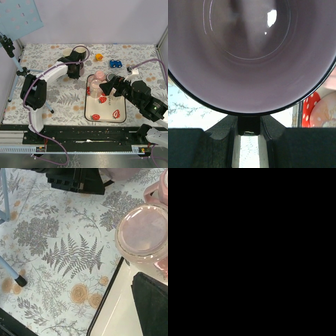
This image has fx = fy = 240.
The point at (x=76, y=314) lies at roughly 46 cm from the camera.
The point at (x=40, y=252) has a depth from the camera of 56 cm.
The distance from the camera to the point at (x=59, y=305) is 48 cm.
